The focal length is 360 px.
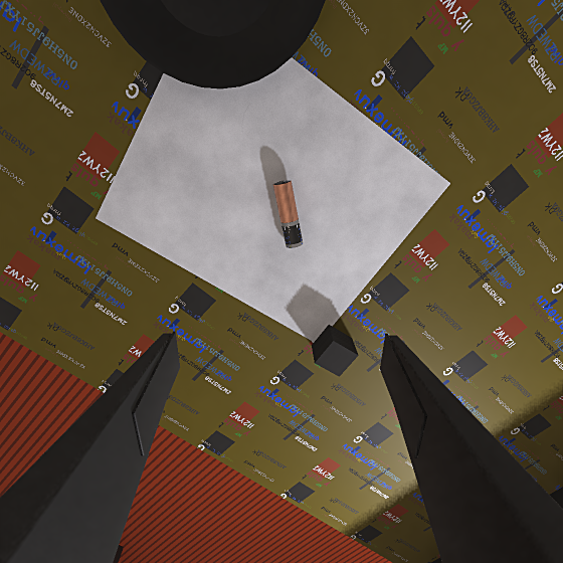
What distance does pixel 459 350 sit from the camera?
441 mm

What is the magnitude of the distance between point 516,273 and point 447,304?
0.080 meters

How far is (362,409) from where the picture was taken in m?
0.476

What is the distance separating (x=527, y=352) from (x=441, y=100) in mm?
323

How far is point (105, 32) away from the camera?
0.986 feet

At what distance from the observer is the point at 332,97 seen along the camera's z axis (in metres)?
0.324

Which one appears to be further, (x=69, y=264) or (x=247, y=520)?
(x=247, y=520)

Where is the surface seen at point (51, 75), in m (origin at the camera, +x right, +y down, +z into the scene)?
(-0.202, -0.180, 0.312)

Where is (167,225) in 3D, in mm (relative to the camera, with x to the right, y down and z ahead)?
(-118, -58, 369)

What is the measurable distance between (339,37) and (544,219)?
0.914ft

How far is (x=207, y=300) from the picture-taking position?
0.405m

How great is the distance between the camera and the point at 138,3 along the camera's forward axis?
284mm

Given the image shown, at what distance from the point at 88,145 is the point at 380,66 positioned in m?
0.277

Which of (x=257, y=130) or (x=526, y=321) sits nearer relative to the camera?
(x=257, y=130)

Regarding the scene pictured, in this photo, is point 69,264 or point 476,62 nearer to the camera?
point 476,62

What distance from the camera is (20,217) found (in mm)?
362

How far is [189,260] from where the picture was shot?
385mm
